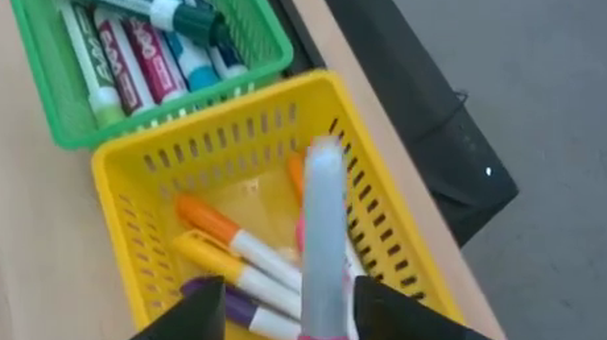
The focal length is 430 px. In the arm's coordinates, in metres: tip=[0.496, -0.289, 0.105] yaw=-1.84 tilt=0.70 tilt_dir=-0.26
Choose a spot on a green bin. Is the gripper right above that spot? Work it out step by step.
Green bin: at (155, 57)
Spot straight below the gripper: (272, 327)
Offset right in the picture ≈ -0.063 m
Offset up in the picture ≈ 0.145 m
Picture right, in the arm's axes = (cos(yaw), sin(yaw)) = (cos(-1.84), sin(-1.84)) = (-0.266, -0.964)
Picture up, in the arm's axes = (-sin(yaw), cos(yaw)) = (0.964, -0.266)
Move = offset right × picture right + offset up × picture up = -0.063 × (-0.266, -0.964) + 0.145 × (0.964, -0.266) = (0.157, 0.022) m
Goal = tip + move = (0.496, -0.289) + (0.157, 0.022) = (0.653, -0.267) m
Distance to move = √(0.157² + 0.022²) = 0.159 m
Lined up (within 0.02 m)? 0.159 ≥ 0.02, so no
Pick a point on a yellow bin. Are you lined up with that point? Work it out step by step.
Yellow bin: at (141, 228)
Spot straight below the gripper: (272, 327)
Offset right in the picture ≈ -0.059 m
Offset up in the picture ≈ 0.041 m
Picture right, in the arm's axes = (cos(yaw), sin(yaw)) = (cos(-1.84), sin(-1.84)) = (-0.266, -0.964)
Picture up, in the arm's axes = (-sin(yaw), cos(yaw)) = (0.964, -0.266)
Move = offset right × picture right + offset up × picture up = -0.059 × (-0.266, -0.964) + 0.041 × (0.964, -0.266) = (0.055, 0.046) m
Goal = tip + move = (0.496, -0.289) + (0.055, 0.046) = (0.551, -0.243) m
Distance to move = √(0.055² + 0.046²) = 0.072 m
Lined up (within 0.02 m)? 0.072 ≥ 0.02, so no
